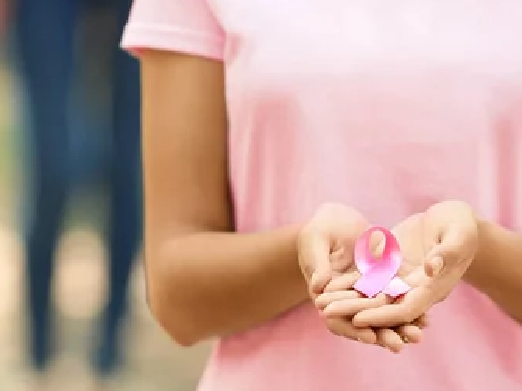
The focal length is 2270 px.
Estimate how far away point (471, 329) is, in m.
2.43
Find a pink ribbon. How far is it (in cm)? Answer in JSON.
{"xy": [379, 265], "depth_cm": 227.8}
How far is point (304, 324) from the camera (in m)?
2.46
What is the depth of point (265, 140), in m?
2.44
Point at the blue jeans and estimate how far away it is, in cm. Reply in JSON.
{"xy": [53, 142], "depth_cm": 446.9}
